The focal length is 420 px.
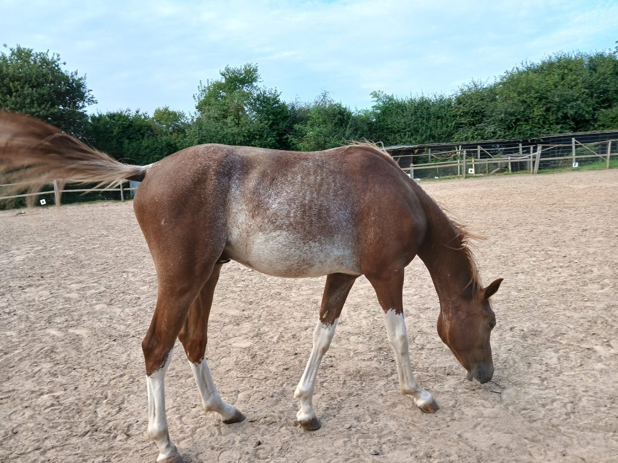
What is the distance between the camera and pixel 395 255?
125 inches

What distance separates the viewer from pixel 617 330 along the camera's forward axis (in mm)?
4562

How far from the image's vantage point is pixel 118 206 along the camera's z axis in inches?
808

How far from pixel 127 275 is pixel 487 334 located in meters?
6.56

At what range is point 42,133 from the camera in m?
2.93

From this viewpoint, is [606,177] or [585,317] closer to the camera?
[585,317]

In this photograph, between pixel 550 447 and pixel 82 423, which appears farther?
pixel 82 423

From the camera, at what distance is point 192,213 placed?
293 cm

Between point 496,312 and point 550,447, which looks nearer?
point 550,447

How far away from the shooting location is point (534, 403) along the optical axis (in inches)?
134

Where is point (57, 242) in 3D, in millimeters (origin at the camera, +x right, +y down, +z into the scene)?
(-6564, 289, 10930)

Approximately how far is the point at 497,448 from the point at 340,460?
3.53 ft

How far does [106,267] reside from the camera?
8.41 m

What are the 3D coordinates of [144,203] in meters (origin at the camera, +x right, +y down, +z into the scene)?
(-1.18, -0.20, 3.01)

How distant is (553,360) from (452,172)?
79.5 ft

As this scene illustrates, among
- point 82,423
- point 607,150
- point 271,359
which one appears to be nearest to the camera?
point 82,423

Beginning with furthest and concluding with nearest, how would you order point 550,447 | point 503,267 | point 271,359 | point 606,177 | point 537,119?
point 537,119 > point 606,177 > point 503,267 > point 271,359 > point 550,447

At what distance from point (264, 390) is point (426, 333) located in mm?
2086

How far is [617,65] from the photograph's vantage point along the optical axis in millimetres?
35562

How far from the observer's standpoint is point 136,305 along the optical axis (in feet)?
20.5

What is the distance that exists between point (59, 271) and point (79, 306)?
2335mm

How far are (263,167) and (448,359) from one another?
2.78m

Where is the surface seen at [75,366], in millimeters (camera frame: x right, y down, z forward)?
(-2417, 1402, 4344)
